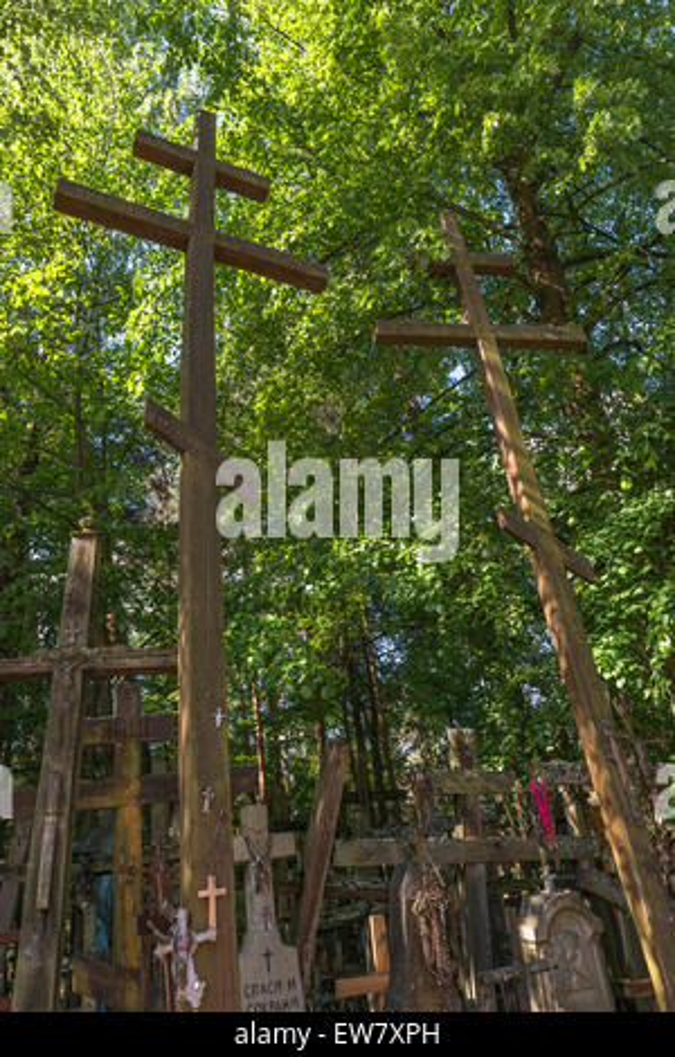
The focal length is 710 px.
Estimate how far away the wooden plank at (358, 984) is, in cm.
444.9
